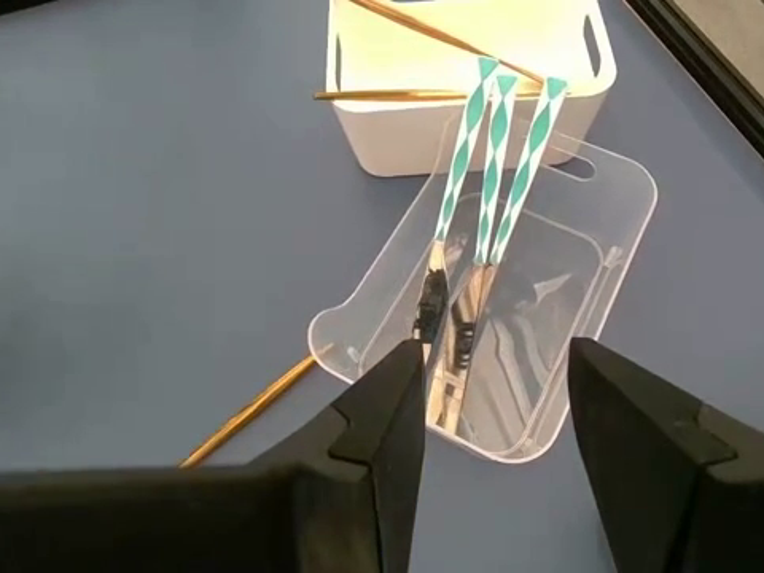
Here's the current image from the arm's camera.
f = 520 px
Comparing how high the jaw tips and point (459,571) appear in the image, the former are higher.
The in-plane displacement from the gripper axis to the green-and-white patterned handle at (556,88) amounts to 5.8 cm to the right and 5.9 cm up.
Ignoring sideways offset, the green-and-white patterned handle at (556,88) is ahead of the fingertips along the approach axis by 24.1 cm.
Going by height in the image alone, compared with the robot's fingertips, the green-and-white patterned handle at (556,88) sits higher.
